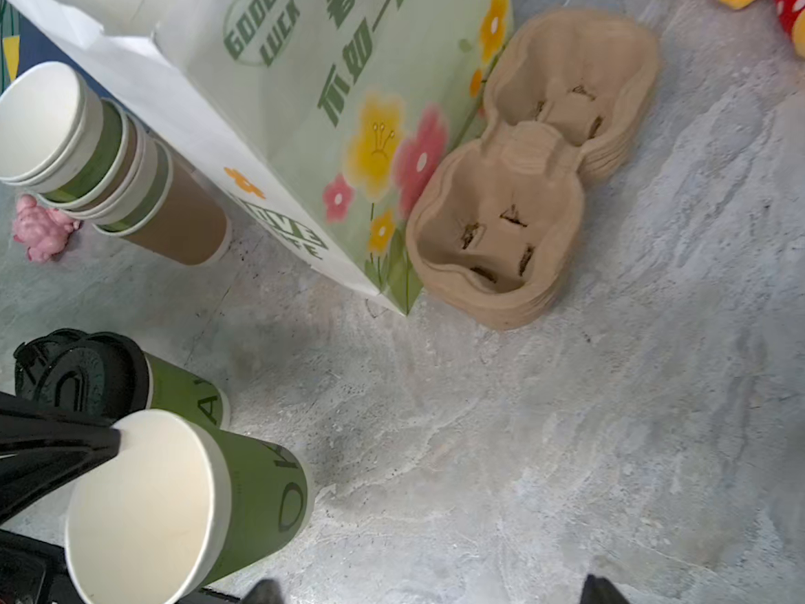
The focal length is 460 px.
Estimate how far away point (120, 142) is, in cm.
33.8
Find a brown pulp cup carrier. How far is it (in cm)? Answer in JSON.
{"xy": [499, 209], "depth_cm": 34.3}
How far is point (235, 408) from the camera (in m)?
0.41
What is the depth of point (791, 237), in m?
0.32
